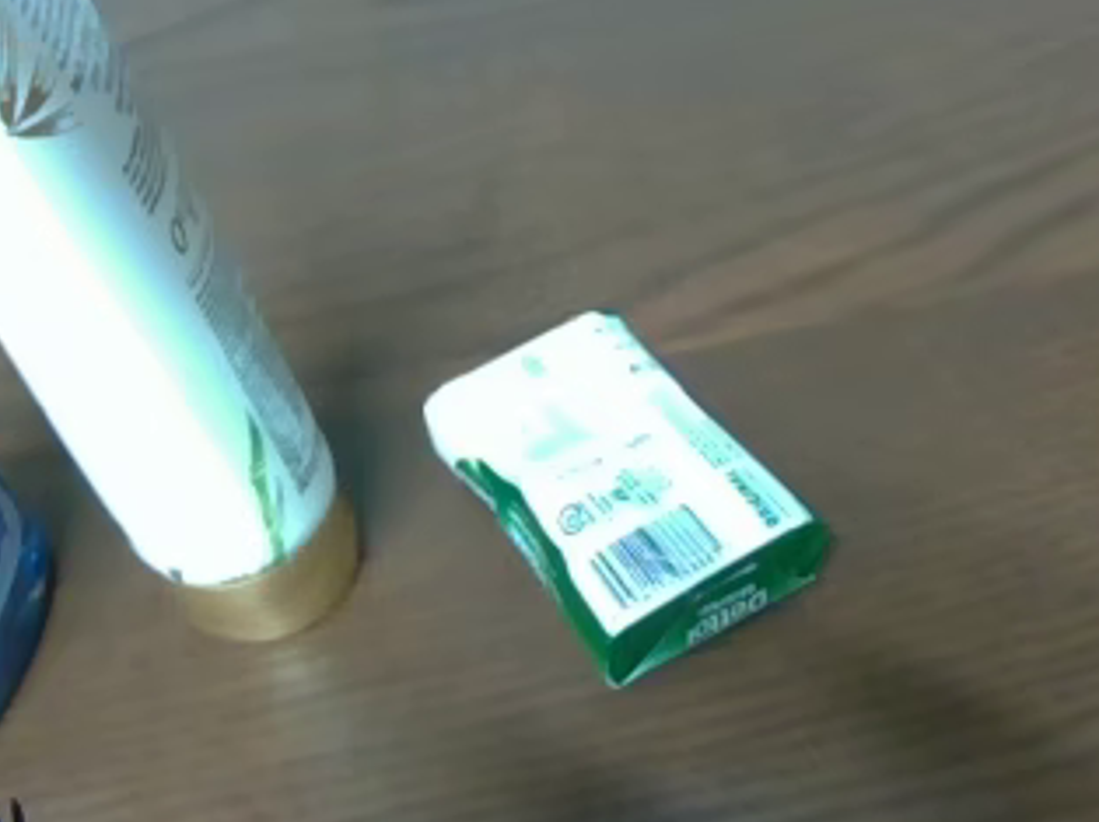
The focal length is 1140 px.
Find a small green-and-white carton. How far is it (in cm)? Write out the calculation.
Position in the image: (631, 505)
Edge pixels: (526, 560), (714, 419)
Size in pixels = sqrt((714 - 526)^2 + (560 - 419)^2) = 235 px
True size: about 5.2 cm
Depth = focal length * true size / size in pixels = 1140 * 5.2 / 235 = 25.2 cm
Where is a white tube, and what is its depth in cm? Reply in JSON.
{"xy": [92, 264], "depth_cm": 18.9}
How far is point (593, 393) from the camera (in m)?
0.265
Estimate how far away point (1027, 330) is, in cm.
30.2
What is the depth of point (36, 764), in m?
0.255
